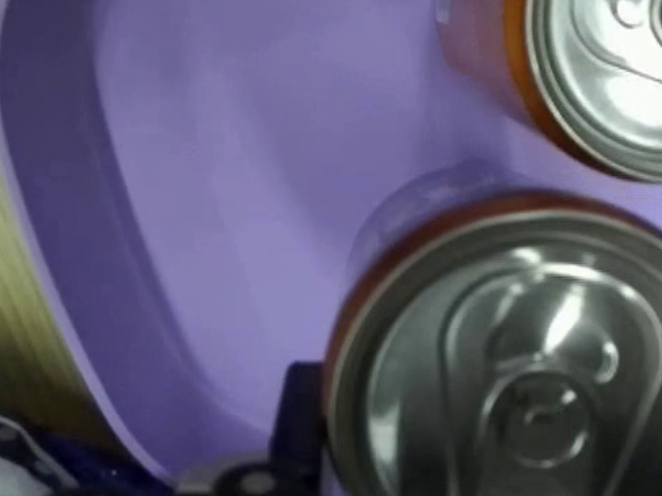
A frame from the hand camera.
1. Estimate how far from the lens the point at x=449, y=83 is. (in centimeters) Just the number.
26.9
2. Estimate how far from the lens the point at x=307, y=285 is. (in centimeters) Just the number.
28.3
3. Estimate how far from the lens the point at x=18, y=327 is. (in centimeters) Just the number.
28.6
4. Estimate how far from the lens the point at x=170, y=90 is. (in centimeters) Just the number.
26.9
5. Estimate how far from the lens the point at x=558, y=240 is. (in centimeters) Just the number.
12.8
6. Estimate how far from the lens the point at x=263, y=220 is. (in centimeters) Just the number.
27.8
